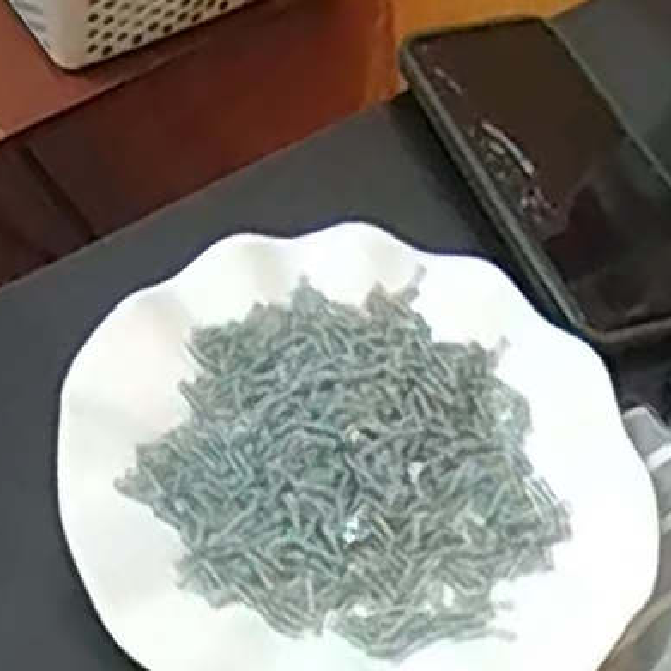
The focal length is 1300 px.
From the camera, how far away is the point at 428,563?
431mm

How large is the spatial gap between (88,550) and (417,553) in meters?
0.105

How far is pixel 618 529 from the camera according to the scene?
437 millimetres

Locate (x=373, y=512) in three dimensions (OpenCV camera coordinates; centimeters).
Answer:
(1.1, 5.6, 43.2)

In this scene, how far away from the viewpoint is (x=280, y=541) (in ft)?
1.392

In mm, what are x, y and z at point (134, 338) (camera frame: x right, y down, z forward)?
(-70, 1, 452)

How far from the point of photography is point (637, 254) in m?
0.637

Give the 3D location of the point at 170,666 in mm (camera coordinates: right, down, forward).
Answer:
(-50, 98, 399)

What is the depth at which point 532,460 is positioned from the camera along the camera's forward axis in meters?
0.456

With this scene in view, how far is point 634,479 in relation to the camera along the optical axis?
449 mm

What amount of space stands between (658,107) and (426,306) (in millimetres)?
184

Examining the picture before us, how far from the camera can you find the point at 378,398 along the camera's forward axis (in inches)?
17.66

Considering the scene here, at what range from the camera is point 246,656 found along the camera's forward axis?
1.342ft

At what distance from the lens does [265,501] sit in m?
0.431
